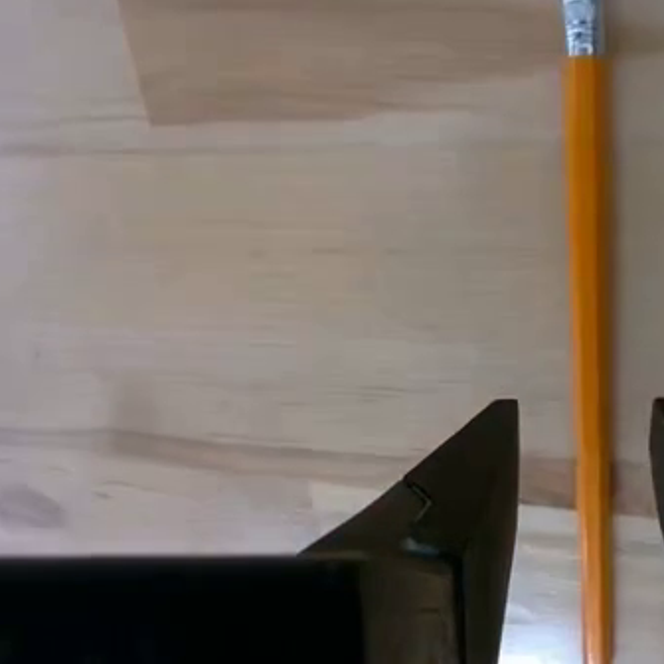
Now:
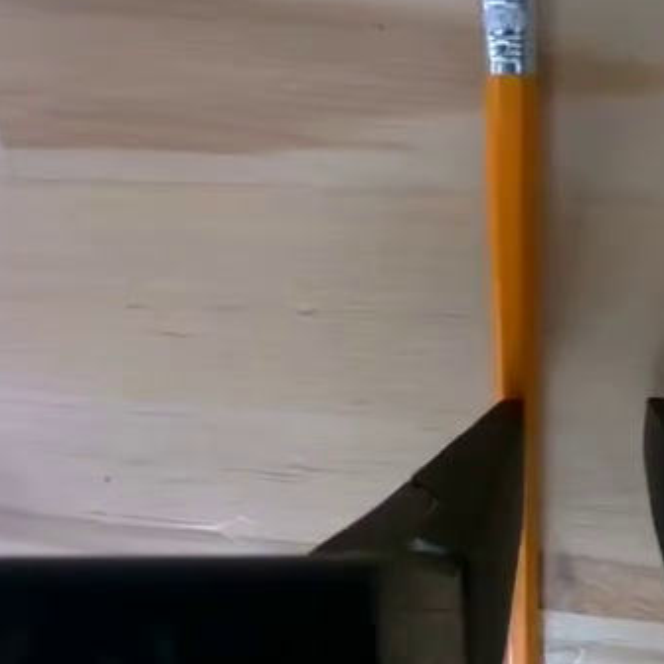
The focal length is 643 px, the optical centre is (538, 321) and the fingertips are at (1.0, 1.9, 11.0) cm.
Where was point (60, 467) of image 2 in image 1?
[186, 395]
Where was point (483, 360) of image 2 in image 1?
[555, 289]
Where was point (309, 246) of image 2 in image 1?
[400, 195]
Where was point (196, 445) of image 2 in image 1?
[300, 372]
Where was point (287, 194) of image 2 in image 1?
[381, 151]
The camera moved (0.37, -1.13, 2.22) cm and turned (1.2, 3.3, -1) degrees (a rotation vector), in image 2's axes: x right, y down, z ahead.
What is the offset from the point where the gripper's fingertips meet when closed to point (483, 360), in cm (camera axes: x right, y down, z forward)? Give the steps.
Same point in image 1: (555, 289)
Lens distortion: small
Corrected for the turn = (555, 289) rotated by (-1.2, -3.3, 1) degrees = (518, 302)
Shift in y = 302 − 360 = -58 px
Pixels from centre = 302 − 321 = -19 px
Depth = (focal length × move down − pixels from centre × move ahead) / shift = (643 × (-1.13) − (-19) × 2.22) / (-58) = (-726.59 − (-42.18)) / (-58) = -684.41 / (-58) = 11.8 cm
Right of the camera = (x − centre x) × depth / focal length = (483 − 538) × 11.8 / 643 = -1.0 cm
Down from the camera = (y − centre y) × depth / focal length = (360 − 321) × 11.8 / 643 = 0.7 cm
From the fingertips = (right, down, depth) − fingertips = (-1.0, 0.7, 11.8) − (1.0, 1.9, 11.0) = (-2.0, -1.2, 0.8) cm
Would closing now pinch that exact spot? maybe
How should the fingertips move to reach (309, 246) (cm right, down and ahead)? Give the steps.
Same point in image 1: (400, 195)
Lens distortion: small
Corrected for the turn = (400, 195) rotated by (-1.2, -3.3, 1) degrees = (364, 205)
Shift in x = 364 − 309 = 55 px
Pixels from centre = 364 − 538 = -174 px
Depth = (focal length × move right − pixels from centre × move ahead) / shift = (643 × 0.37 − (-174) × 2.22) / 55 = (237.91 − (-386.28)) / 55 = 624.19 / 55 = 11.3 cm
Right of the camera = (x − centre x) × depth / focal length = (309 − 538) × 11.3 / 643 = -4.0 cm
Down from the camera = (y − centre y) × depth / focal length = (246 − 321) × 11.3 / 643 = -1.3 cm
From the fingertips = (right, down, depth) − fingertips = (-4.0, -1.3, 11.3) − (1.0, 1.9, 11.0) = (-5.0, -3.2, 0.3) cm
Would closing now pinch that exact spot? no
